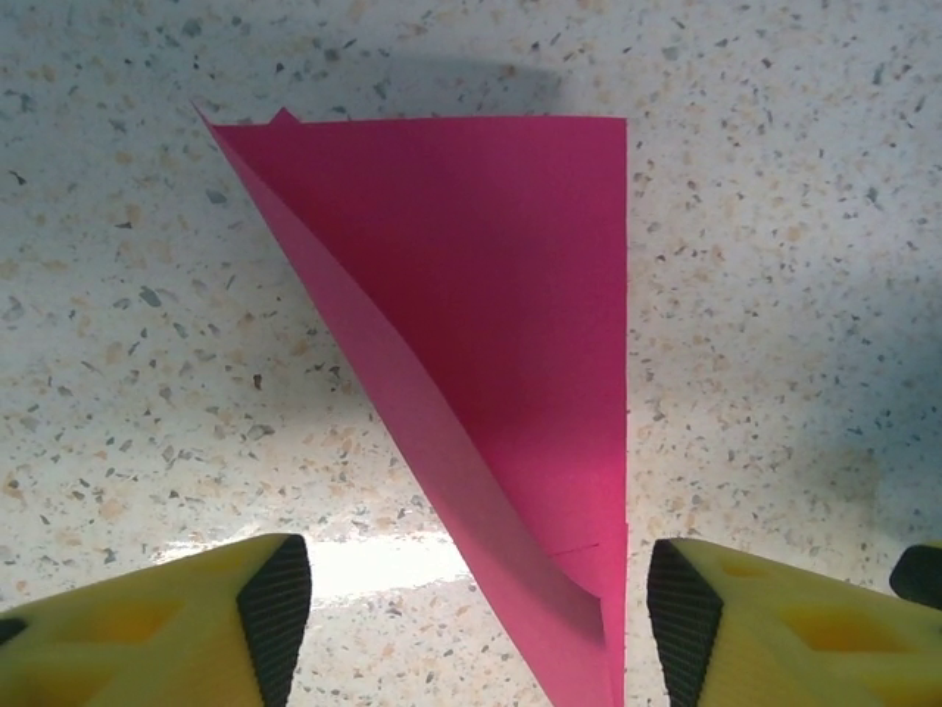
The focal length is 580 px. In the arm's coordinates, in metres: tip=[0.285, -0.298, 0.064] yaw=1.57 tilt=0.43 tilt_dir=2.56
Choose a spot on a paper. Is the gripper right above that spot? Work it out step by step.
Paper: pixel (457, 246)
Going straight down, the gripper lands at: (431, 469)
Error right in the picture ≈ 0.005 m
Error up in the picture ≈ 0.054 m
Picture right, in the arm's axes = (cos(yaw), sin(yaw)) = (cos(1.57), sin(1.57)) = (0.001, 1.000)
Picture up, in the arm's axes = (-sin(yaw), cos(yaw)) = (-1.000, 0.001)
Move = error right · picture right + error up · picture up = 0.005 · (0.001, 1.000) + 0.054 · (-1.000, 0.001) = (-0.054, 0.005) m
Target = tip + move = (0.285, -0.298) + (-0.054, 0.005) = (0.231, -0.293) m
Distance to move = √((-0.054)² + 0.005²) = 0.054 m
Lined up (within 0.02 m)? 0.054 ≥ 0.02, so no
